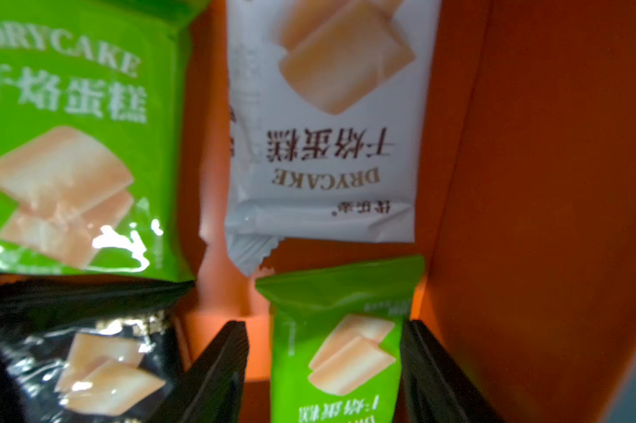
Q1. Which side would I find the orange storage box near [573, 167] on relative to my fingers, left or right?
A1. Easy: right.

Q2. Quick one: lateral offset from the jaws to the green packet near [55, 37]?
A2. Best guess: 0.057 m left.

